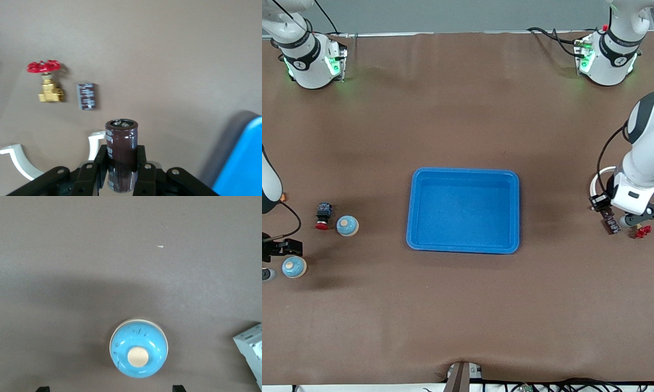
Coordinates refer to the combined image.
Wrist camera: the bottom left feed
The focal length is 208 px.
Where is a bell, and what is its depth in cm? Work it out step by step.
Position in the image: (138, 355)
Opposite edges: (138, 318), (138, 377)
Span in pixels = 377 - 318 = 59 px
Real span ≈ 6.0 cm
Distance = focal length × real span / span in pixels = 208 × 6.0 / 59 = 21.2 cm
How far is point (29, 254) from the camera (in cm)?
23.4
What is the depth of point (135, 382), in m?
0.24
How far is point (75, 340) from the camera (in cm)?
24.0
